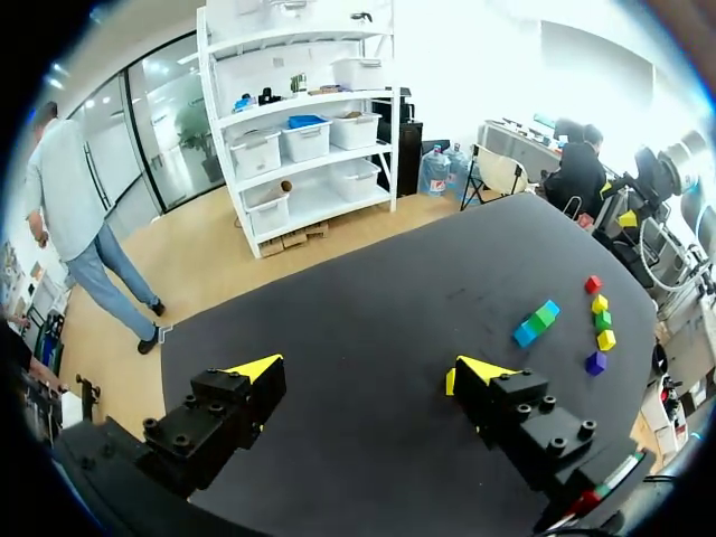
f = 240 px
Q: Quick one: depth of the spot at pixel (x=397, y=426)?
A: 10 inches.
Q: Tell me how far it is between the spot at pixel (x=554, y=166) and the spot at pixel (x=181, y=307).
A: 149 inches.
Q: What's the depth of the spot at pixel (x=425, y=467) in this frame?
A: 8 inches.
Q: What's the camera depth reading for the spot at pixel (x=214, y=294)?
A: 50 inches.
Q: Tell me how far into the scene the spot at pixel (x=481, y=103) sits, measured from the camera.
A: 79 inches.
Q: Measure the spot at pixel (x=397, y=426) to the spot at pixel (x=530, y=345), straight line.
A: 10 inches.
Q: Could you estimate how far the spot at pixel (x=181, y=307) is from the camera?
A: 47 inches.
Q: Find how much deeper the spot at pixel (x=554, y=166) is than the spot at pixel (x=530, y=345) in this image.
A: 62 inches.
